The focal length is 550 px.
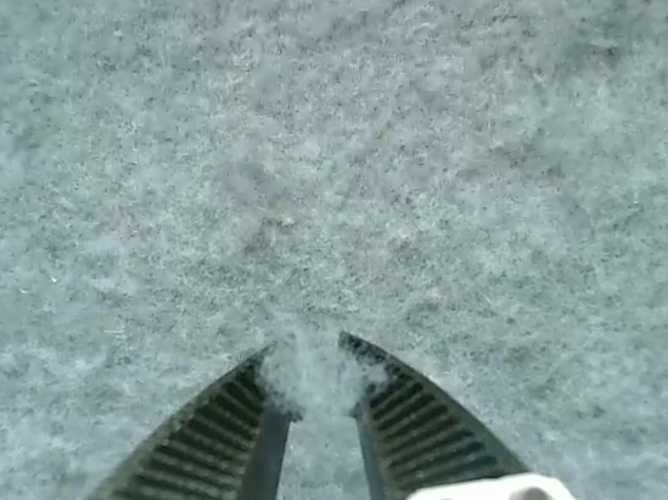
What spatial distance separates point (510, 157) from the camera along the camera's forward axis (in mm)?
161

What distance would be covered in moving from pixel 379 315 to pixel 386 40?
0.09 meters

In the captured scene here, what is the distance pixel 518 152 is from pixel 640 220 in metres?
0.04

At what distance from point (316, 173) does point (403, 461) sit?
96 mm

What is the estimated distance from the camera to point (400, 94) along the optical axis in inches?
6.69

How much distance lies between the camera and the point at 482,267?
153 millimetres

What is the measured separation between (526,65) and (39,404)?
174mm

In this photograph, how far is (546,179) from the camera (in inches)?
6.22

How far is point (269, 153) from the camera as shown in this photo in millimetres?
169

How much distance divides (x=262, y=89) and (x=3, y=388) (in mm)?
118

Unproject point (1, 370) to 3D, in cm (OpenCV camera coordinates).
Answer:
(-9.7, 3.5, 16.0)

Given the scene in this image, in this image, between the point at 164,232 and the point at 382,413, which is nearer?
the point at 382,413

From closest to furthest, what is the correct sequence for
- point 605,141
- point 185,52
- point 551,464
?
point 551,464
point 605,141
point 185,52

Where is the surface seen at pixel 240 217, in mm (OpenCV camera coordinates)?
(-28, -10, 165)

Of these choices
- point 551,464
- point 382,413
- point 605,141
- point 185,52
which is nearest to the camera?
point 382,413

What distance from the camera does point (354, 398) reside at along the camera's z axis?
11.3 cm

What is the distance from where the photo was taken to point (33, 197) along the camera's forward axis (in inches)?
6.84

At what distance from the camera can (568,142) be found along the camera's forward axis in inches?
6.31

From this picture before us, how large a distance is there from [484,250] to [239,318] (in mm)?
72

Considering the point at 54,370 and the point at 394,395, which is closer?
the point at 394,395

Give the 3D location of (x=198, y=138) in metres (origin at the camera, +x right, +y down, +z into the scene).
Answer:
(-0.042, -0.035, 0.173)

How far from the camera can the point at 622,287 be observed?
0.15m

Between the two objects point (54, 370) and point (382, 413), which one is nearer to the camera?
point (382, 413)
